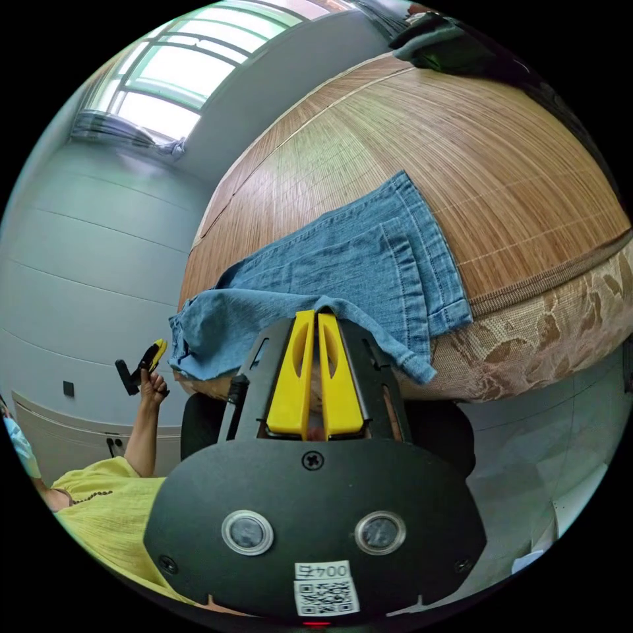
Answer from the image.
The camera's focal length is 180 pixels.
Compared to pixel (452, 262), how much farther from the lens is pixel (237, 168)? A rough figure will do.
744 millimeters

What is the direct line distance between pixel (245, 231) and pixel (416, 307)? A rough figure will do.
471 millimeters

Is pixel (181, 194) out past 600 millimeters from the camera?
yes

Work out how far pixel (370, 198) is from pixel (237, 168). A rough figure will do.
1173 millimeters

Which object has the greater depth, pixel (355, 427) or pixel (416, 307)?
pixel (416, 307)

